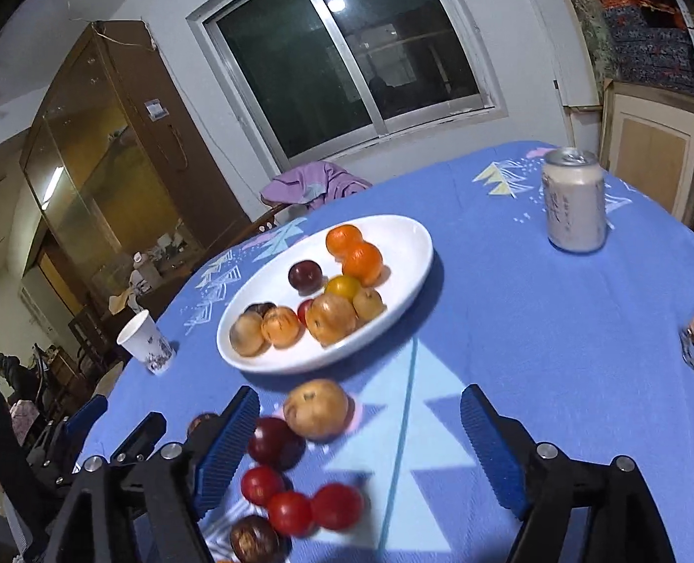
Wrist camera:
<question>Please compute the straight-line distance between the point at 480,297 and the point at 232,216.
(1) 1453 millimeters
(2) 1033 millimeters
(3) 2044 millimeters</question>
<answer>1</answer>
<question>Please compute the straight-line distance between the point at 266,131 and the point at 312,538.
(1) 1653 millimeters
(2) 3453 millimeters
(3) 791 millimeters</question>
<answer>1</answer>
<question>Please compute the straight-line distance between the point at 156,120 and the point at 610,360.
(1) 3174 millimeters
(2) 1574 millimeters</question>
<answer>2</answer>
<question>depth of the point at 312,538
(1) 138 millimeters
(2) 269 millimeters
(3) 71 millimeters</question>
<answer>1</answer>
<question>Which one is less deep in the scene, the point at 610,360 or the point at 156,120?
(1) the point at 156,120
(2) the point at 610,360</question>
<answer>2</answer>
<question>Could you estimate how far the point at 266,131 is from the camera?
(1) 1428 millimeters
(2) 943 millimeters</question>
<answer>1</answer>
<question>How much more distant than the point at 542,422 is the point at 480,297?
(1) 162 millimeters
(2) 110 millimeters</question>
<answer>2</answer>
